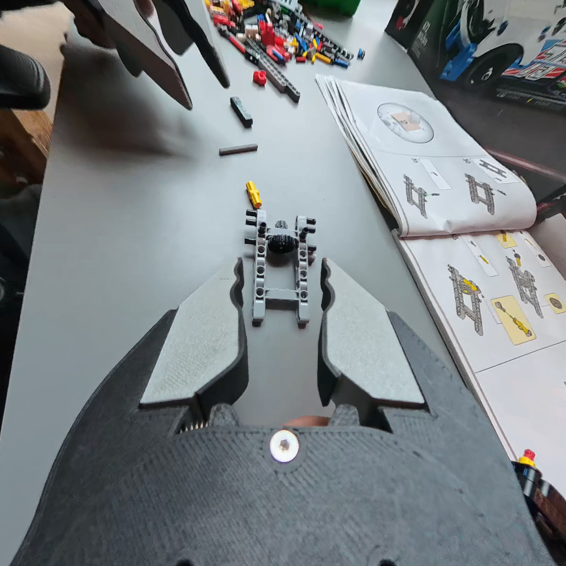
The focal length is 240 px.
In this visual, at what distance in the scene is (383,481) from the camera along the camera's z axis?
45 mm

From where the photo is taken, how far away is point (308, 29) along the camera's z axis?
349 millimetres

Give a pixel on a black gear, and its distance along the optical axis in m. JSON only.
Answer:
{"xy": [283, 243], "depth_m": 0.177}

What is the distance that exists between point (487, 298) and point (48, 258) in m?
0.345

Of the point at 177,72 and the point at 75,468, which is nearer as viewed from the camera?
the point at 75,468

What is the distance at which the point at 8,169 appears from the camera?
2.624 ft

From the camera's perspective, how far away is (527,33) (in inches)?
10.95

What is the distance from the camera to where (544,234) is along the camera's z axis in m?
0.298

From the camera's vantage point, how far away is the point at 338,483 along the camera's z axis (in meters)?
0.045

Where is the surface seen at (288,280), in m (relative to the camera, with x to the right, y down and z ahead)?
(0.004, -0.002, 0.184)

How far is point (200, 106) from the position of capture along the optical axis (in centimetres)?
24.3

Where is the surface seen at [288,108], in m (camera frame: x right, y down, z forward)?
(0.006, -0.204, 0.279)

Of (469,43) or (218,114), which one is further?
(469,43)

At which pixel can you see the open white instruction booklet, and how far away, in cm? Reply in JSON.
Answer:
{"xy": [459, 199], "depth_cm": 26.0}

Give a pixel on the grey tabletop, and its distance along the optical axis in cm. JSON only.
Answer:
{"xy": [122, 275], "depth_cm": 15.6}

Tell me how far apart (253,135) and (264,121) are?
2.9 cm

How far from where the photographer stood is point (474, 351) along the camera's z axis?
193 mm

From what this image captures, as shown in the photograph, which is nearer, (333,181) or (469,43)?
(333,181)

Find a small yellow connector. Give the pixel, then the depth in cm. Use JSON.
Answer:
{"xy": [253, 194], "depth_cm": 20.3}

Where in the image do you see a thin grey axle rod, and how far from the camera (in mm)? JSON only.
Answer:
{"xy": [238, 149], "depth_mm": 226}

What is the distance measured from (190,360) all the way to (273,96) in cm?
32.3

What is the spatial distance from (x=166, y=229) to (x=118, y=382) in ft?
0.449
